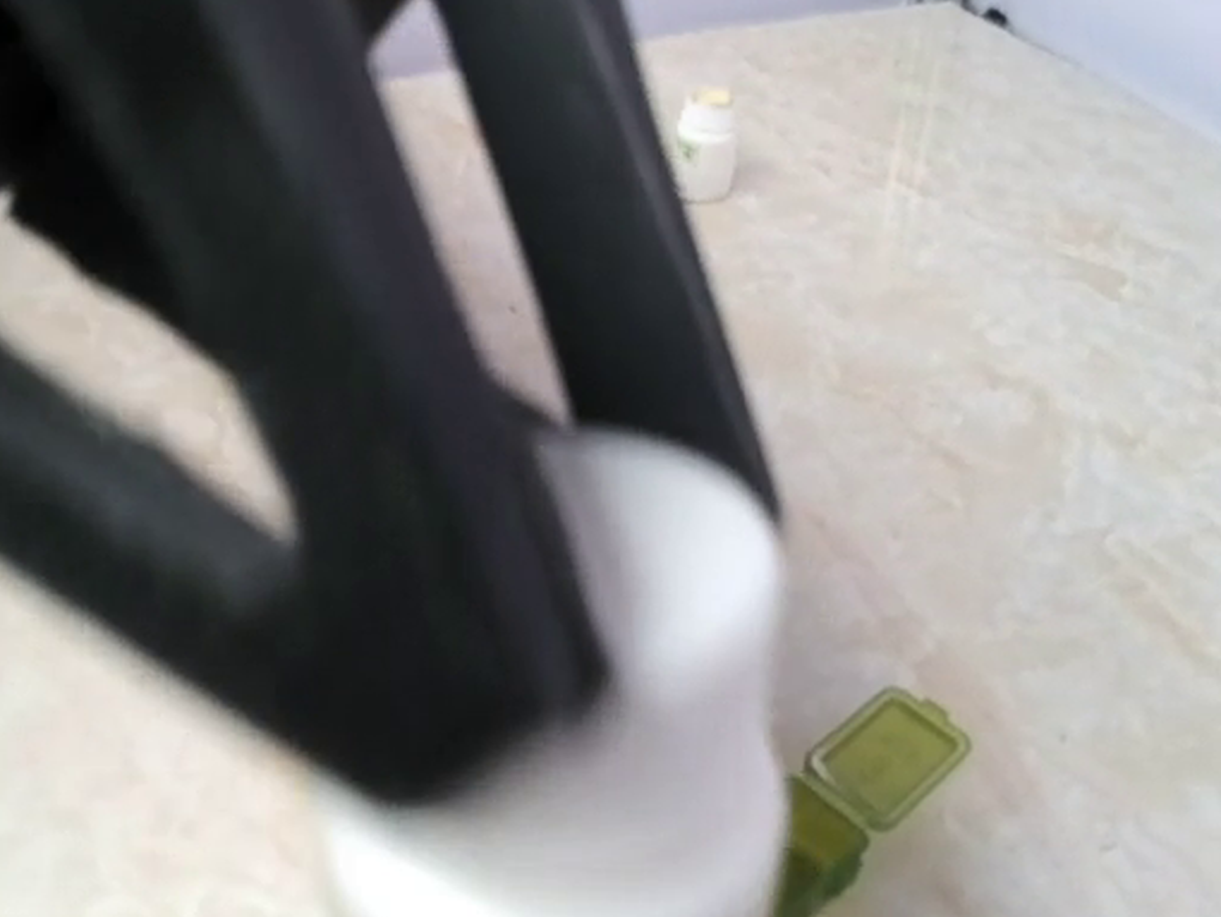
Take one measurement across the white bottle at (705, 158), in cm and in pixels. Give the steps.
Real size ≈ 5.3 cm
Edges: (705, 89), (705, 202)
Size in the image = 202 − 89 = 113 px
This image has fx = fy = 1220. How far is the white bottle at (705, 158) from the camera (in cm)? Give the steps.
Depth = focal length × real size ÷ size in the image = 1220 × 5.3 ÷ 113 = 57.2 cm
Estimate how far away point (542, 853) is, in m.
0.065
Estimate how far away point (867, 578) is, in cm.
37.2
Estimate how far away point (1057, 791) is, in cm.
30.5
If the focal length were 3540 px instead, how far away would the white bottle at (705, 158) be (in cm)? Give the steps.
Depth = focal length × real size ÷ size in the image = 3540 × 5.3 ÷ 113 = 166.0 cm
